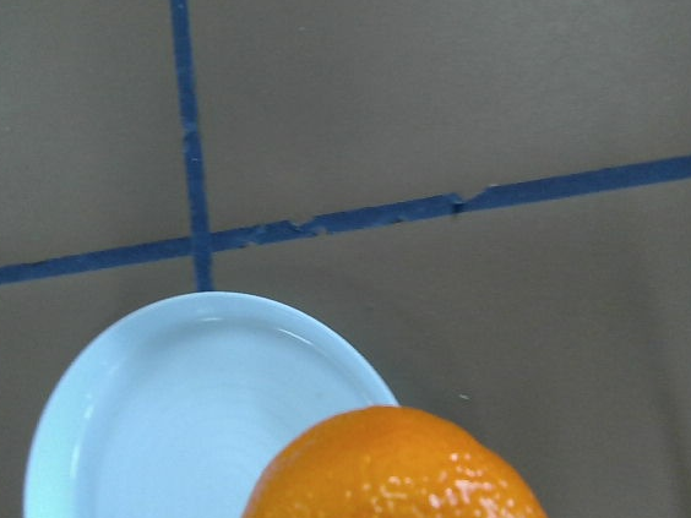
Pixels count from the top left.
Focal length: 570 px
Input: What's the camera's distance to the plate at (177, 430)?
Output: About 26.9 centimeters
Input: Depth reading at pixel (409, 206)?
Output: About 26.5 centimeters
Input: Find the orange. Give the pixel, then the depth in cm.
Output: (397, 490), 10.0 centimeters
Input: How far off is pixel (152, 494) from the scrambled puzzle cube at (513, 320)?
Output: No scrambled puzzle cube in view
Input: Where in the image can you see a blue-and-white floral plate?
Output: Can't see any blue-and-white floral plate
